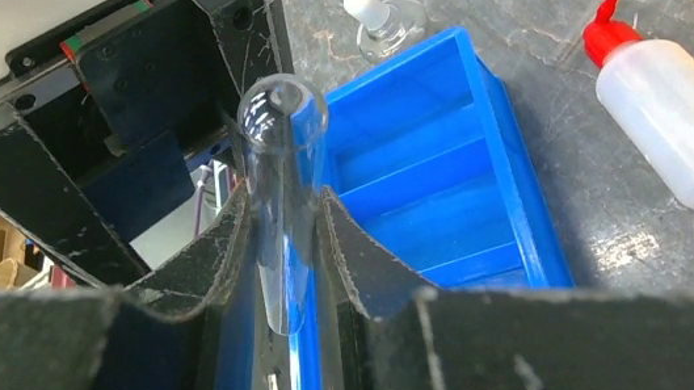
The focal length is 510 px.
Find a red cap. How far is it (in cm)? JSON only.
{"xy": [604, 34], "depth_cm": 36.7}
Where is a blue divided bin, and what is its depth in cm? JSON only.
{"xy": [429, 166], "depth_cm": 41.2}
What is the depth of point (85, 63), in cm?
14.9
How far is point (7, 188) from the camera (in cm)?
13.6
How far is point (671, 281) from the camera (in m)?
0.321
